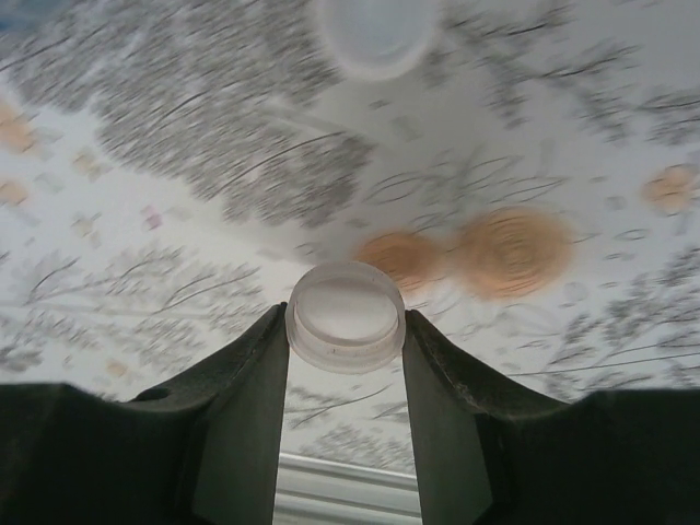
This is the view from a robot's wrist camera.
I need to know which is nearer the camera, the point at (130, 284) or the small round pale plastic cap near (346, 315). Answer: The small round pale plastic cap near (346, 315)
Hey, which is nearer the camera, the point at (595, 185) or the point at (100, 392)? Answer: The point at (595, 185)
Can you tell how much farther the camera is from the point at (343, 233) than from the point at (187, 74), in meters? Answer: Around 0.026 metres
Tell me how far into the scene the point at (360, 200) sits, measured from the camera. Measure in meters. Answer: Around 0.148 metres
